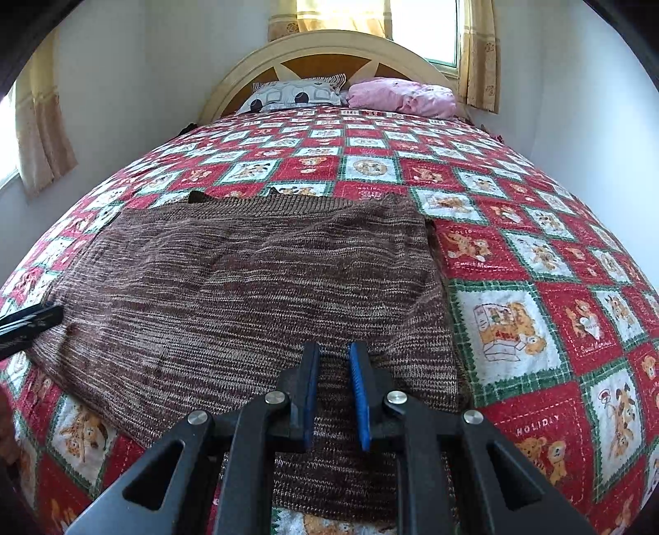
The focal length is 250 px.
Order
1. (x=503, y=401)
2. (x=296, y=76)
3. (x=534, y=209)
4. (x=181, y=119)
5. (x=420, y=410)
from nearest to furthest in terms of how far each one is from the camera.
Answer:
(x=420, y=410) → (x=503, y=401) → (x=534, y=209) → (x=296, y=76) → (x=181, y=119)

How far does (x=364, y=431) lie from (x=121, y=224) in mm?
354

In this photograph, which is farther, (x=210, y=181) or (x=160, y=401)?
(x=210, y=181)

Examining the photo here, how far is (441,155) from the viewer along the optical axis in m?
0.443

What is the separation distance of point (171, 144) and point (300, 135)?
0.622m

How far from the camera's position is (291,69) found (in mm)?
1166

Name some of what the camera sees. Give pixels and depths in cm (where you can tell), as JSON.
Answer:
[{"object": "patterned pillow", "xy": [297, 95], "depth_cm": 107.4}, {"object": "curved wooden headboard", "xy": [330, 54]}, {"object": "pink pillow", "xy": [404, 97], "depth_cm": 94.7}, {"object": "brown knitted garment", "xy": [247, 280], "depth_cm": 15.8}]

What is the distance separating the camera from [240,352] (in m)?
0.123

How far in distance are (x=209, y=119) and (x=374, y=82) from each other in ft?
3.877

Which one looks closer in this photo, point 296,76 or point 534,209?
point 534,209

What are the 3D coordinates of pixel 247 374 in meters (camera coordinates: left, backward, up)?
(0.042, -0.115, -0.046)

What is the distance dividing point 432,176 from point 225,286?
33.0 cm

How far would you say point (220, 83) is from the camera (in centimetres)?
122.1

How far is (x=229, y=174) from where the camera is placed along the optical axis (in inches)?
13.86

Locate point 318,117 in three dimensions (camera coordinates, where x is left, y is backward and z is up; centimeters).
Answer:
(4.8, -77.9, 59.9)

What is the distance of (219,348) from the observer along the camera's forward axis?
12.4 cm

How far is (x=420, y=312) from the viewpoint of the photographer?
12.8 centimetres

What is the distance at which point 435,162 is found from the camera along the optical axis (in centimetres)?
39.1
